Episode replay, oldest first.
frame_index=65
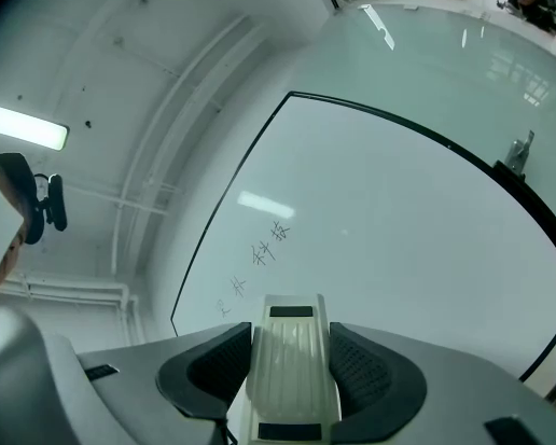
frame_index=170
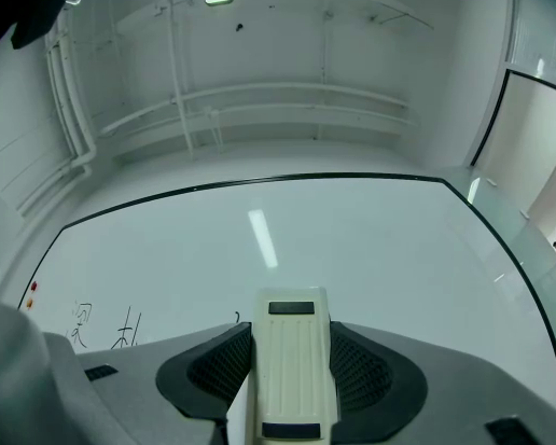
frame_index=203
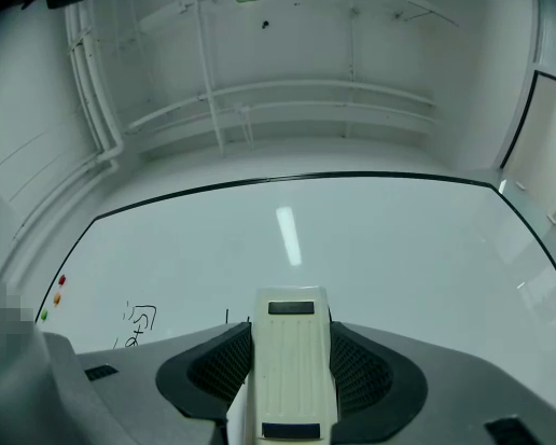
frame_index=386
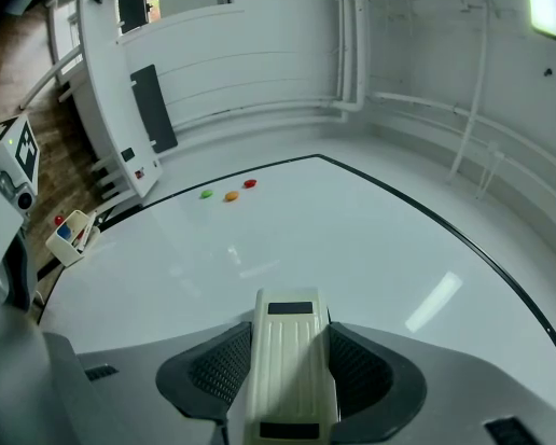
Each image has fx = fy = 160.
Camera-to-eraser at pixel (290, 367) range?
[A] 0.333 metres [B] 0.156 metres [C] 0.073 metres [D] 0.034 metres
C

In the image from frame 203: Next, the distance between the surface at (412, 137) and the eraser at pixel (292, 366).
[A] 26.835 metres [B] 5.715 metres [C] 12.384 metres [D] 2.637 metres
D

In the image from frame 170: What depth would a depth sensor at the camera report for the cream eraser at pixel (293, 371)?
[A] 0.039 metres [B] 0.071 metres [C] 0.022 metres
B

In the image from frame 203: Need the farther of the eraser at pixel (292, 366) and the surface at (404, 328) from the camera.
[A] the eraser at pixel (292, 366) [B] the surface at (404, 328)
B

